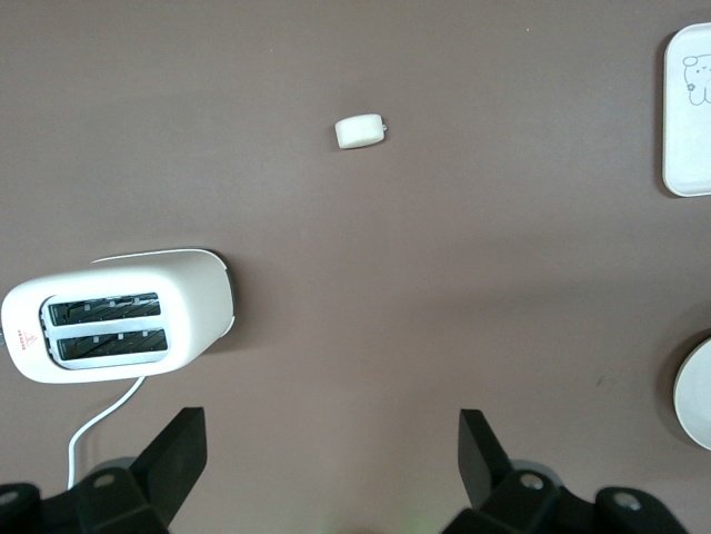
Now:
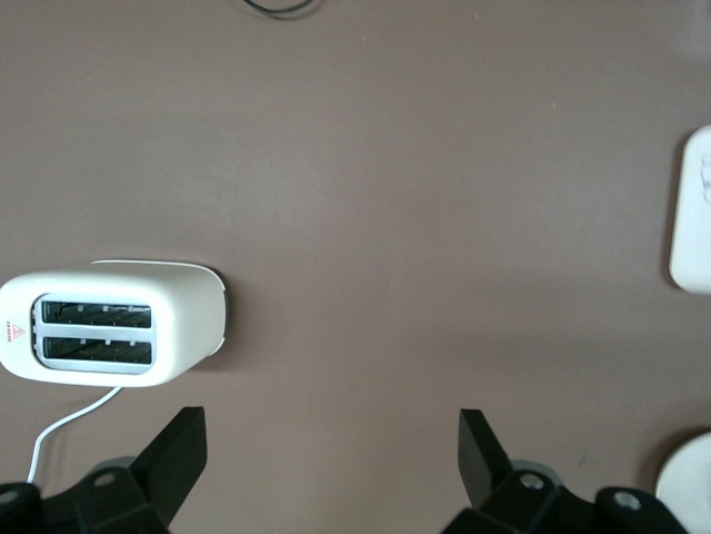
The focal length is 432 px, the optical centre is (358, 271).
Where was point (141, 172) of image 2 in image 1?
[122, 165]
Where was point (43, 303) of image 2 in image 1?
[50, 306]
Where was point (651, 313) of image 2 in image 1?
[650, 226]
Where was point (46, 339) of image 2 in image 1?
[59, 342]
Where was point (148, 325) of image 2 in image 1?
[157, 312]
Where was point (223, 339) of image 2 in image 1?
[234, 318]
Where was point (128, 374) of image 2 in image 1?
[147, 362]
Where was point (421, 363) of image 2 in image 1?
[431, 310]
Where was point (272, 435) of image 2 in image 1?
[297, 403]
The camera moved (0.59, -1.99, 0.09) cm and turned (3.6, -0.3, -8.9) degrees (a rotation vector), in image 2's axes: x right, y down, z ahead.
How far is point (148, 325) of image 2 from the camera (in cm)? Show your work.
Same point in image 1: (157, 312)
Lens distortion: small
Corrected for the turn = (157, 312) rotated by (-3.6, 0.3, 8.9) degrees = (153, 308)
Parallax in y = 308 - 325 = -17 px
Pixels from centre = 308 - 271 = 37 px
Depth = (focal length * move down - pixels from centre * move ahead) / parallax = (432 * (-1.99) - 37 * 0.09) / (-17) = (-859.68 - 3.33) / (-17) = -863.01 / (-17) = 50.8 cm
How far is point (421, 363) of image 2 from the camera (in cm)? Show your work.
Same point in image 1: (431, 310)
Lens distortion: small
Corrected for the turn = (431, 310) rotated by (-3.6, 0.3, 8.9) degrees = (425, 349)
Parallax in y = 349 - 363 = -14 px
Pixels from centre = 349 - 271 = 78 px
Depth = (focal length * move down - pixels from centre * move ahead) / parallax = (432 * (-1.99) - 78 * 0.09) / (-14) = (-859.68 - 7.02) / (-14) = -866.7 / (-14) = 61.9 cm
